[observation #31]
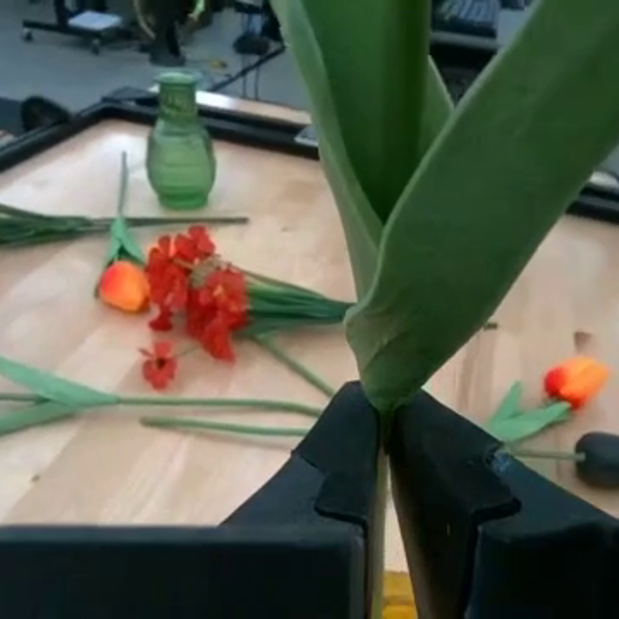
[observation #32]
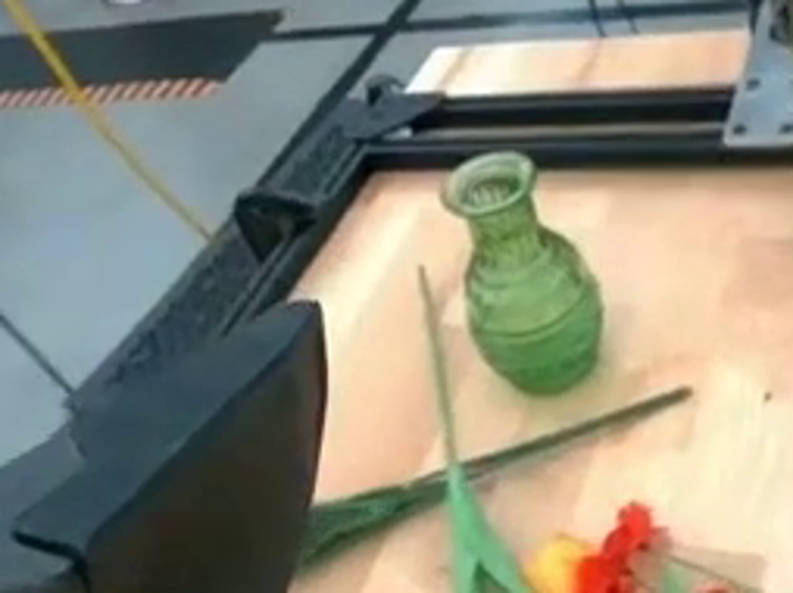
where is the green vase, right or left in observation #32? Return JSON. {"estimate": "right"}
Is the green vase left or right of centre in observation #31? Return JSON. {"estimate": "left"}
